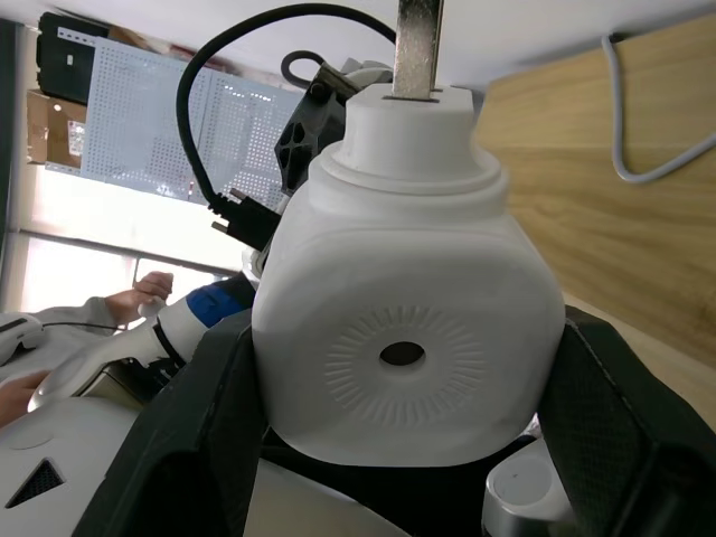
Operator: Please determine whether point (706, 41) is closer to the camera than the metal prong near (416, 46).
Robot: No
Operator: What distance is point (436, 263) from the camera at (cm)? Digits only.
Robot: 6.9
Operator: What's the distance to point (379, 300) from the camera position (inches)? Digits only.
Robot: 2.9
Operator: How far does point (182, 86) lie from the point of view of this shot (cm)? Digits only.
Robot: 21.0
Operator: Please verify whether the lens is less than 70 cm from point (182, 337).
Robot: Yes
